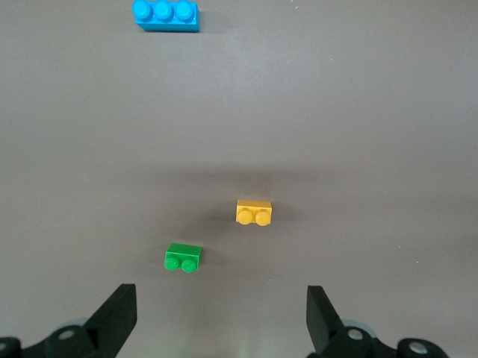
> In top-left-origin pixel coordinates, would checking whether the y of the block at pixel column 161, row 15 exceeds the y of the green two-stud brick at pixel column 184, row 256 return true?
no
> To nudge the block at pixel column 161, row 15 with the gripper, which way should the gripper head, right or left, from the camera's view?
left
